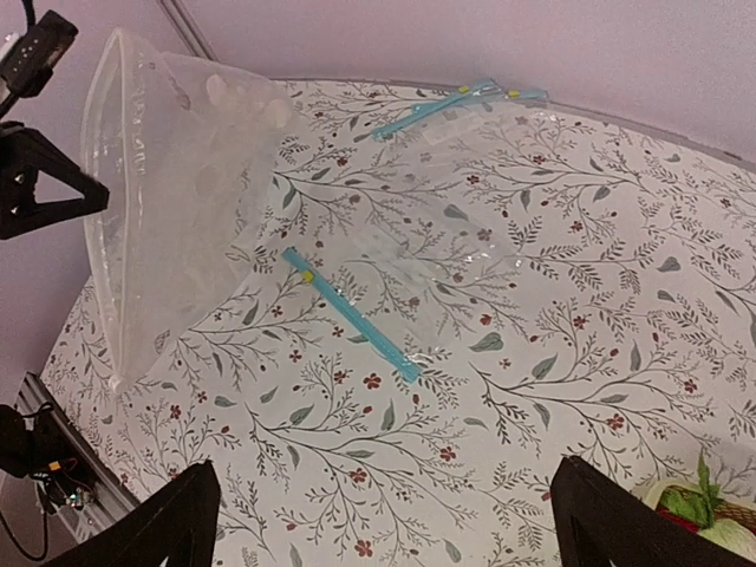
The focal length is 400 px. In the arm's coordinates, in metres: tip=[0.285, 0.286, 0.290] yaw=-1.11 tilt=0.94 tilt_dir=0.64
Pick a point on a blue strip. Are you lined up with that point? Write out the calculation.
Blue strip: at (410, 371)
Where the gripper would land if it went straight down: (462, 475)
Error right in the picture ≈ -0.044 m
Error up in the picture ≈ 0.105 m
Picture right, in the arm's axes = (cos(yaw), sin(yaw)) = (cos(-1.11), sin(-1.11)) = (0.445, -0.896)
Picture up, in the arm's axes = (-sin(yaw), cos(yaw)) = (0.896, 0.445)
Move = error right × picture right + error up × picture up = -0.044 × (0.445, -0.896) + 0.105 × (0.896, 0.445) = (0.074, 0.086) m
New position = tip + move = (0.285, 0.286) + (0.074, 0.086) = (0.359, 0.372) m
Length of the move = √(0.074² + 0.086²) = 0.113 m
Lined up (within 0.02 m)? 0.113 ≥ 0.02, so no
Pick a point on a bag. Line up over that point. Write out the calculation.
Bag: at (201, 200)
Where the gripper would land if it went straight down: (462, 475)
Error right in the picture ≈ -0.170 m
Error up in the picture ≈ 0.203 m
Picture right, in the arm's axes = (cos(yaw), sin(yaw)) = (cos(-1.11), sin(-1.11)) = (0.445, -0.896)
Picture up, in the arm's axes = (-sin(yaw), cos(yaw)) = (0.896, 0.445)
Move = error right × picture right + error up × picture up = -0.170 × (0.445, -0.896) + 0.203 × (0.896, 0.445) = (0.106, 0.243) m
New position = tip + move = (0.285, 0.286) + (0.106, 0.243) = (0.391, 0.529) m
Length of the move = √(0.106² + 0.243²) = 0.265 m
Already lined up (within 0.02 m)? 0.265 ≥ 0.02, so no
